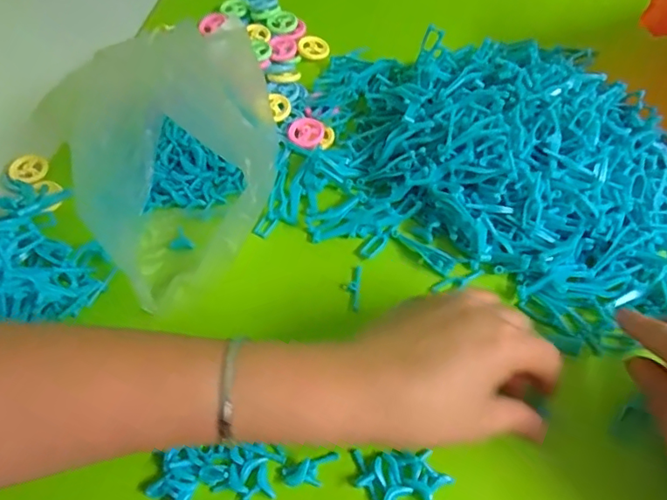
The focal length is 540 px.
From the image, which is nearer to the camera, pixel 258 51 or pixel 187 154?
pixel 187 154

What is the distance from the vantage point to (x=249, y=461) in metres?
0.315

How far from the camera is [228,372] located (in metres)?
0.251

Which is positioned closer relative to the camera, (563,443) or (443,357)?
(443,357)

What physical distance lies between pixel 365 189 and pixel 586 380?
20.0cm

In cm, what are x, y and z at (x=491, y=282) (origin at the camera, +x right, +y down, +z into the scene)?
(10.9, 2.3, 37.5)

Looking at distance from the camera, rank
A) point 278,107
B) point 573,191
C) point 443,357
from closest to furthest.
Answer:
point 443,357 → point 573,191 → point 278,107

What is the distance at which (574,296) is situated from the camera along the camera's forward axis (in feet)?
1.166

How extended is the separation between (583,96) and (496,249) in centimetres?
13.3

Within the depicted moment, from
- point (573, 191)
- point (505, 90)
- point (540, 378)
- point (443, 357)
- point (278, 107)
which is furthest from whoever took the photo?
point (278, 107)

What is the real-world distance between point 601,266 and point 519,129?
10.7 centimetres

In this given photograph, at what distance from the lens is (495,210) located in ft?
1.223

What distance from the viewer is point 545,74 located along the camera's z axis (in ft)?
1.341

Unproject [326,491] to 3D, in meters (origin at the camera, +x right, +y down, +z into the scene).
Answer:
(-0.004, 0.139, 0.313)

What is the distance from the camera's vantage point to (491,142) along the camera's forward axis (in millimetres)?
377

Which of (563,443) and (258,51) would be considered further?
(258,51)

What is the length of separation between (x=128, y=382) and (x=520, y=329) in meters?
0.202

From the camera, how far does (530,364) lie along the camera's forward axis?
28.7cm

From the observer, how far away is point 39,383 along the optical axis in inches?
9.14

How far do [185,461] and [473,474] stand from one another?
0.167 metres

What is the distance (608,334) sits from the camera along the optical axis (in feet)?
1.146

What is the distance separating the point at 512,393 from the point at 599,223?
0.423ft

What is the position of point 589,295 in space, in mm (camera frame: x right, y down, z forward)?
(167, 29, 354)
